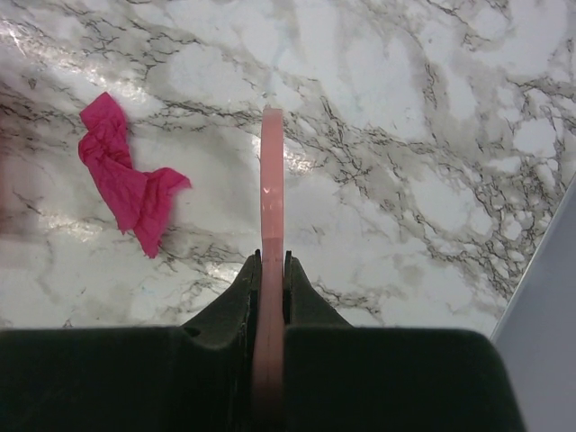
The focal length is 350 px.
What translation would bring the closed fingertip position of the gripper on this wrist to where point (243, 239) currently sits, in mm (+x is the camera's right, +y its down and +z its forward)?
(-34, -1, 155)

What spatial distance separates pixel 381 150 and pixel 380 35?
0.10 metres

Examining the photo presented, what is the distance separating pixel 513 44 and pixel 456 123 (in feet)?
0.30

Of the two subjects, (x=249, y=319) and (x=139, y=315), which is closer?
(x=249, y=319)

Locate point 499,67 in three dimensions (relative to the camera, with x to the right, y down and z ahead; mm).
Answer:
(199, -144, 333)

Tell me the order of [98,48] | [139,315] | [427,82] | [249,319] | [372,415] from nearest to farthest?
1. [372,415]
2. [249,319]
3. [98,48]
4. [139,315]
5. [427,82]

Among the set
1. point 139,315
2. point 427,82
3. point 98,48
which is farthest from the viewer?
point 427,82

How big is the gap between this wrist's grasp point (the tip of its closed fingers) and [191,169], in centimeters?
16.3

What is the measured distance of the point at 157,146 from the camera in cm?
27.2

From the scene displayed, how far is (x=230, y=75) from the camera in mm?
275

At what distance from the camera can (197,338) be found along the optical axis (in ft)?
0.22

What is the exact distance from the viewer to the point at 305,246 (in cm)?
32.0

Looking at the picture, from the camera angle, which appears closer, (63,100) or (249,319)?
(249,319)

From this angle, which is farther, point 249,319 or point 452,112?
point 452,112

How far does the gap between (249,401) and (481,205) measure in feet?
1.18

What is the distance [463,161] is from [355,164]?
0.11m

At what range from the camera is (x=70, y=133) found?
10.06 inches

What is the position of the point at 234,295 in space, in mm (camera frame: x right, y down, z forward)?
(-15, 21, 97)

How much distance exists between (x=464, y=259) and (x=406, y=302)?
7.8cm

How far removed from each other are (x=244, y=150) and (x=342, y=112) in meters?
0.09

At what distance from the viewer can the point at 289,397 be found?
2.9 cm

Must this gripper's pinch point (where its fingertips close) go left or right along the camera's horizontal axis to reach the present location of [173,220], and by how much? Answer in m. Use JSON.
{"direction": "left", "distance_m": 0.089}

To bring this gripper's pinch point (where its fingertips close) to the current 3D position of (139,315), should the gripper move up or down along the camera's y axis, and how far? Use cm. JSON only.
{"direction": "down", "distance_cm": 6.2}

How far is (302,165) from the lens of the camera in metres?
0.30

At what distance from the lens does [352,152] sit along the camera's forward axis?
1.028ft

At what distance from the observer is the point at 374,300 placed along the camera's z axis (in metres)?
0.35

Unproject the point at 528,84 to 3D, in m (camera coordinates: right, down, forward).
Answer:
(0.236, -0.132, 0.345)
